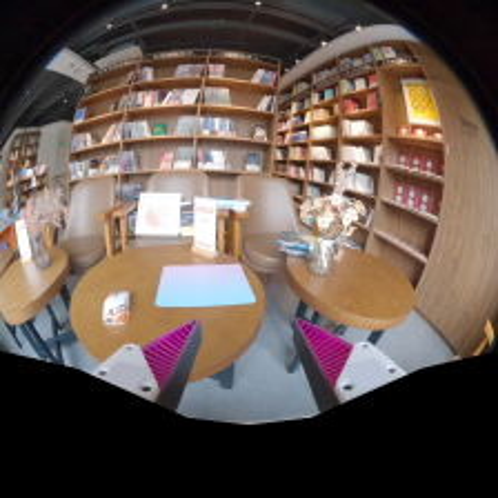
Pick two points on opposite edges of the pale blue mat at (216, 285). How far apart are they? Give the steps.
Physical size ≈ 26.7 cm
Edge pixels: (158, 285), (250, 285)
Size in the image = 250 - 158 = 92 px
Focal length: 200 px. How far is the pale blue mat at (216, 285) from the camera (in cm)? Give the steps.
Distance from the camera = focal length × physical size / size in the image = 200 × 26.7 / 92 = 58.0 cm
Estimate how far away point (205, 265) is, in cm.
64.7
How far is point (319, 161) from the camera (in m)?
2.649
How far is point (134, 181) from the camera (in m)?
1.949
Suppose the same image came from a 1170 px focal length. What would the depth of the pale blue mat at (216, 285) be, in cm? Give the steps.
Distance from the camera = focal length × physical size / size in the image = 1170 × 26.7 / 92 = 339.6 cm
